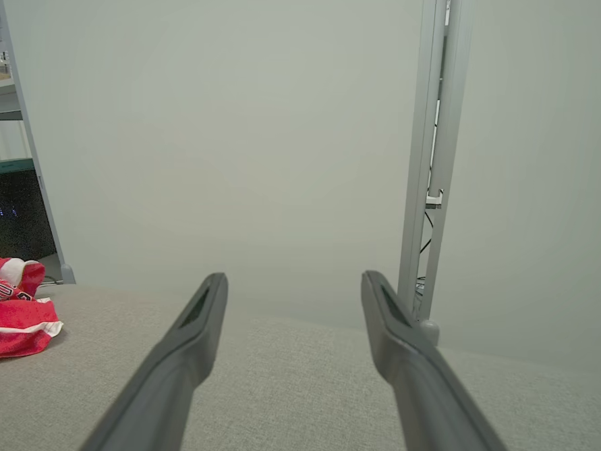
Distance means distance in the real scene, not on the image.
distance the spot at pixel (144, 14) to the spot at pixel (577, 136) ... 30.2 inches
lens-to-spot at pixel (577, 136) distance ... 18.6 inches
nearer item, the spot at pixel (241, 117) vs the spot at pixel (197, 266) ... the spot at pixel (241, 117)
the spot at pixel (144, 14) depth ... 24.7 inches
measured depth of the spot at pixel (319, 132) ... 23.3 inches
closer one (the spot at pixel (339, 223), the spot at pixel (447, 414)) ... the spot at pixel (447, 414)
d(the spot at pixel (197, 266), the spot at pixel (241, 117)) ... 13.9 inches
